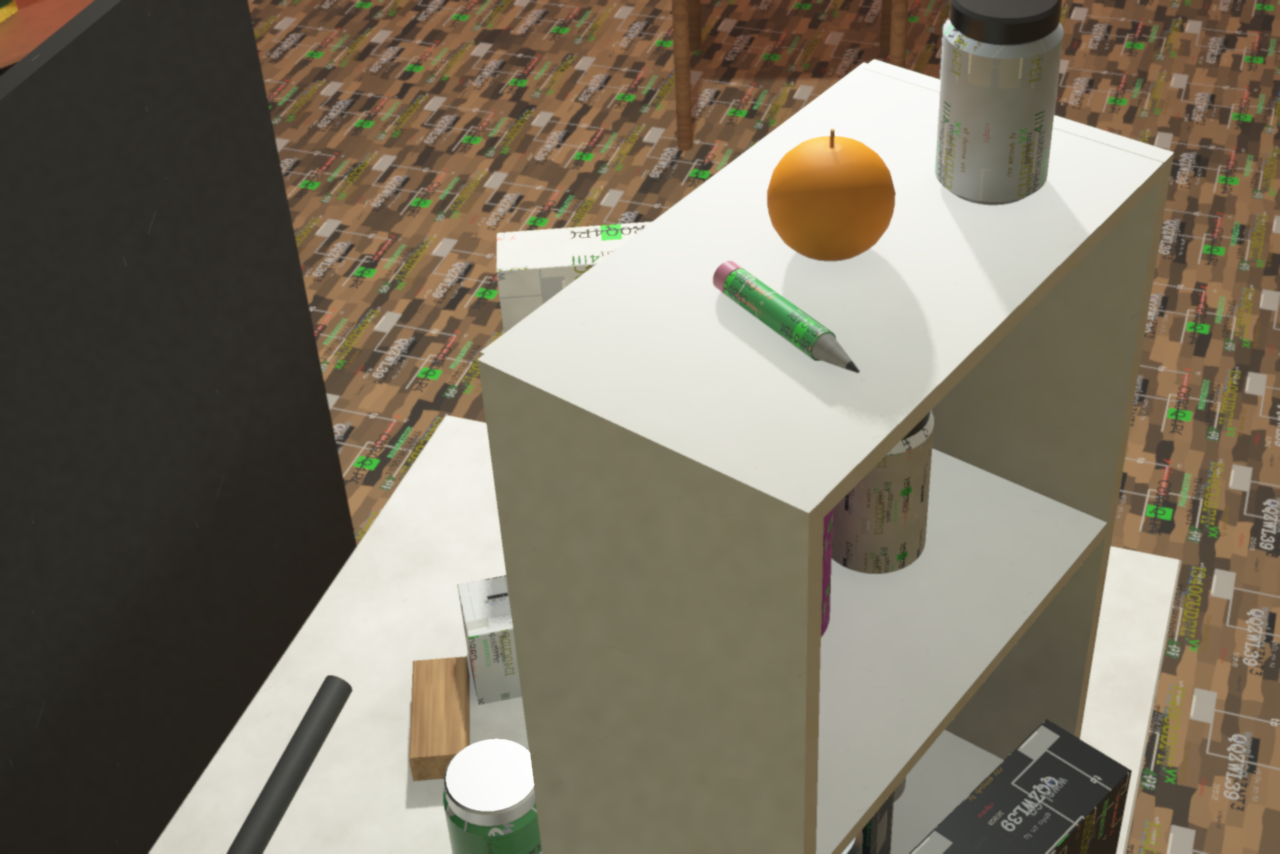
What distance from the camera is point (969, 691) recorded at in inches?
42.31

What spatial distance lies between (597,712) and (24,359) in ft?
1.872

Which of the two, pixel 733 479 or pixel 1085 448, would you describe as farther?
pixel 1085 448

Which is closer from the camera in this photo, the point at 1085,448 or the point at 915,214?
the point at 915,214

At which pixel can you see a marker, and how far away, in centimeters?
(780, 315), 88.8 centimeters

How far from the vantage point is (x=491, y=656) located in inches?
55.94

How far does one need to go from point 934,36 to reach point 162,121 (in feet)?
8.097

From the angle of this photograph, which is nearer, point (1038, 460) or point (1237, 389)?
point (1038, 460)

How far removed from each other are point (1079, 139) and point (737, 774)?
40.1cm

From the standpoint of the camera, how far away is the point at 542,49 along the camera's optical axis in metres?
3.685

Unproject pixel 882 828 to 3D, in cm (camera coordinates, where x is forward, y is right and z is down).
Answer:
(126.4, 16.7, 27.7)

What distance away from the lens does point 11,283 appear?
1.299m

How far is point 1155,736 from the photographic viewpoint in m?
2.247

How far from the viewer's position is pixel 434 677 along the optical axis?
144.2cm

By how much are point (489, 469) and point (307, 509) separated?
23.1cm

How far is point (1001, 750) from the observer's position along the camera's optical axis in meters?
1.366

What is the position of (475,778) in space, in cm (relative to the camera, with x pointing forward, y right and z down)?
(120.1, -10.8, 23.0)

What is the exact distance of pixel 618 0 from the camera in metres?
3.835
